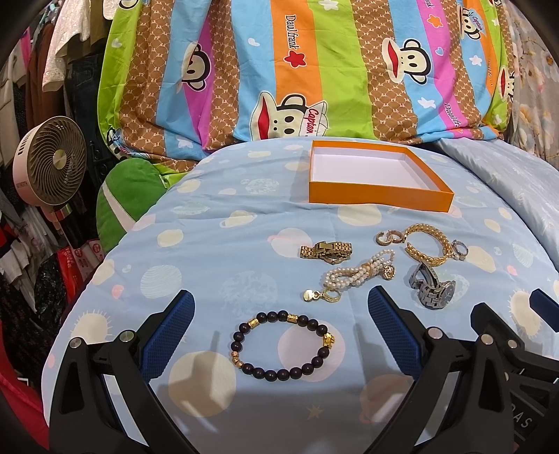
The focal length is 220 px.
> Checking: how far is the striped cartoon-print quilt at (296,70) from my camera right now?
Roughly 494 millimeters.
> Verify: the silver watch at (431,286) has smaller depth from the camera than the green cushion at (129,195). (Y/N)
Y.
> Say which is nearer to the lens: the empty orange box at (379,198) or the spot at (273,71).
The empty orange box at (379,198).
